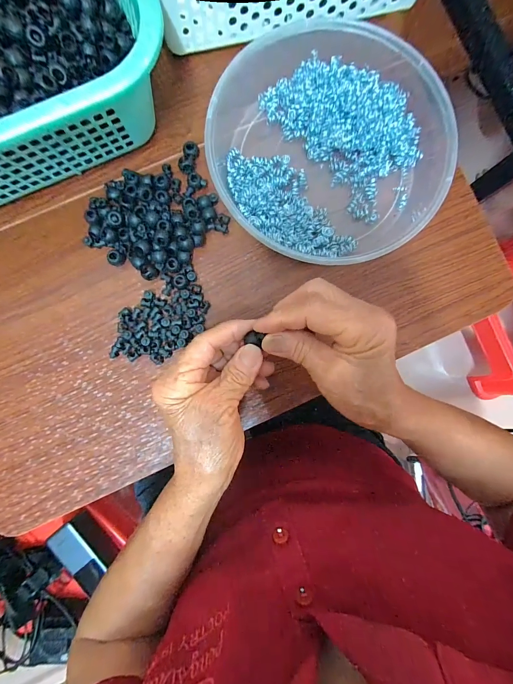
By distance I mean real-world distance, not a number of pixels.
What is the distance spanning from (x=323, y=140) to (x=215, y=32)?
6.08 inches

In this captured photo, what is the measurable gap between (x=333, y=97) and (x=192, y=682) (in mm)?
475

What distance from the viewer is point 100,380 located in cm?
29.3

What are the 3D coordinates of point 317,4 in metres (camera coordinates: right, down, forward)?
(0.061, -0.337, 0.294)

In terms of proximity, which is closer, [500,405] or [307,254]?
[307,254]

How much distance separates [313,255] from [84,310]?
0.769ft

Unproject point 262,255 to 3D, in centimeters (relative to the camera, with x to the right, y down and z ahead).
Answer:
(0.6, -9.1, 31.0)

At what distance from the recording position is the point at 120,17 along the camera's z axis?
246 millimetres

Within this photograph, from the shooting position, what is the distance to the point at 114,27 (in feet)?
0.806

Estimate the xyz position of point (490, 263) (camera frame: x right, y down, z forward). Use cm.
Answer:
(24.3, -8.1, 30.6)

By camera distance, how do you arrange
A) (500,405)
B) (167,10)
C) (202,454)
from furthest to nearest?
(500,405) > (167,10) > (202,454)

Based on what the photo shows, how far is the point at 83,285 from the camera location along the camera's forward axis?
29.9 centimetres

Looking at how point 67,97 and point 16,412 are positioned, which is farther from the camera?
point 16,412

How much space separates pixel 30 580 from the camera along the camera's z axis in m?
0.474

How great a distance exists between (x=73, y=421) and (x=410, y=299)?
36.5 cm

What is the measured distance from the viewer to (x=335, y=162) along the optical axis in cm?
30.4

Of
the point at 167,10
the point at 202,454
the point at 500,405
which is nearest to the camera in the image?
the point at 202,454

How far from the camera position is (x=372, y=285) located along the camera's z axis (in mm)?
306

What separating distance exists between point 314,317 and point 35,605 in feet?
2.241

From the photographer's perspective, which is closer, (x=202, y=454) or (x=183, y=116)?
(x=202, y=454)

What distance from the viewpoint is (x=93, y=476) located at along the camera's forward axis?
11.31 inches

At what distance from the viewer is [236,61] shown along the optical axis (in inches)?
10.93

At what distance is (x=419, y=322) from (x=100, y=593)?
386 millimetres
